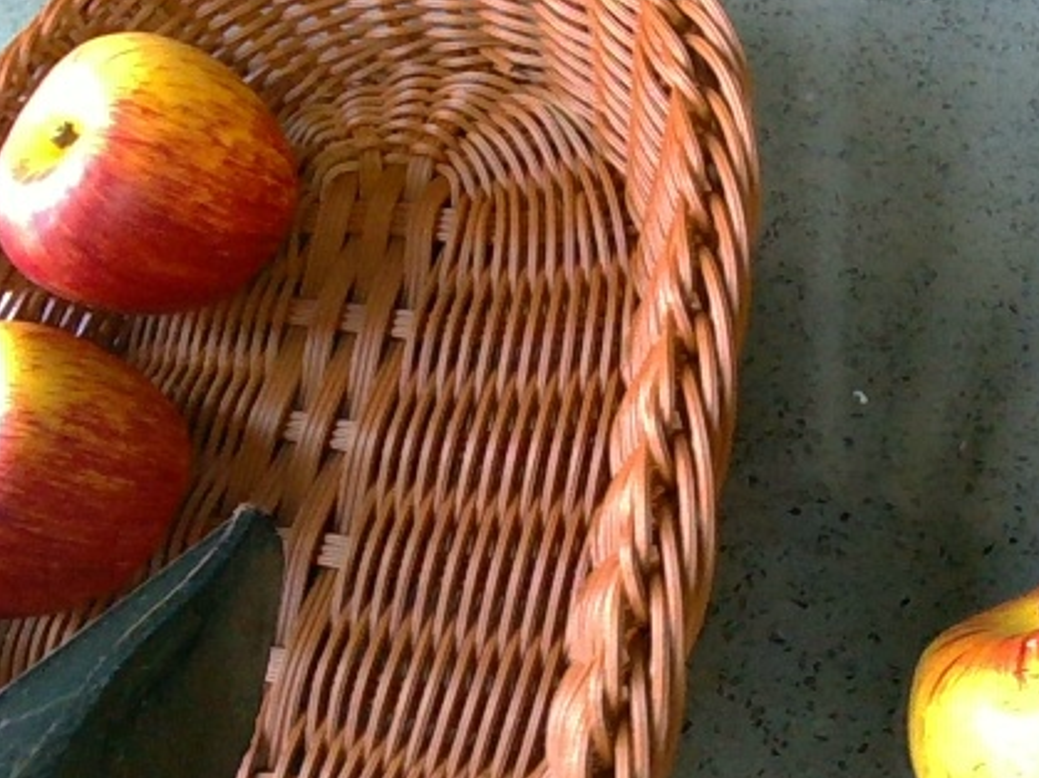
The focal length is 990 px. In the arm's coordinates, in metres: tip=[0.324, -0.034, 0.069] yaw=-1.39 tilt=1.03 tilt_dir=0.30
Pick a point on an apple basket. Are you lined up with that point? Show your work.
Apple basket: at (474, 397)
Spot straight below the gripper: (731, 723)
Offset right in the picture ≈ -0.060 m
Offset up in the picture ≈ 0.077 m
Picture right, in the arm's axes = (cos(yaw), sin(yaw)) = (cos(-1.39), sin(-1.39)) = (0.180, -0.984)
Picture up, in the arm's axes = (-sin(yaw), cos(yaw)) = (0.984, 0.180)
Move = offset right · picture right + offset up · picture up = -0.060 · (0.180, -0.984) + 0.077 · (0.984, 0.180) = (0.065, 0.073) m
New position = tip + move = (0.324, -0.034) + (0.065, 0.073) = (0.389, 0.039) m
Distance to move = √(0.065² + 0.073²) = 0.098 m
Lined up (within 0.02 m)? 0.098 ≥ 0.02, so no
